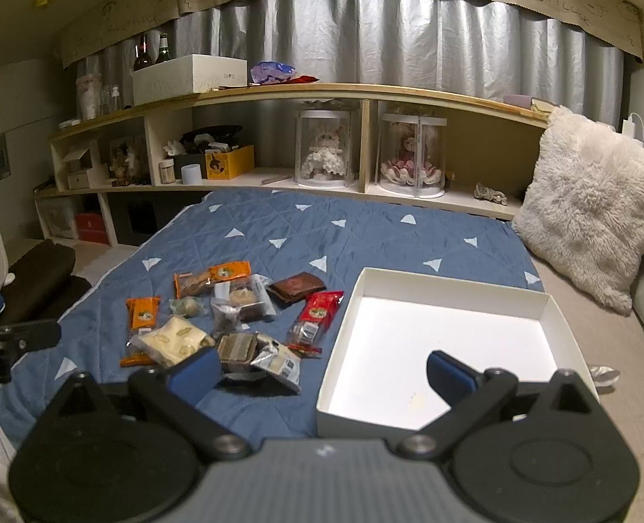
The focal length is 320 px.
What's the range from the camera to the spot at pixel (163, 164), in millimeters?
958 millimeters
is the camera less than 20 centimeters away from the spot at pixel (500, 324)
nope
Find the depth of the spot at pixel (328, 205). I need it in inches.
30.0 inches
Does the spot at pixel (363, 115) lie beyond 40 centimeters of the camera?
yep
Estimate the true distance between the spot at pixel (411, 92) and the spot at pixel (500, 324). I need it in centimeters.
55.0 centimeters
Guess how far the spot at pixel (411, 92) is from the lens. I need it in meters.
0.664 meters
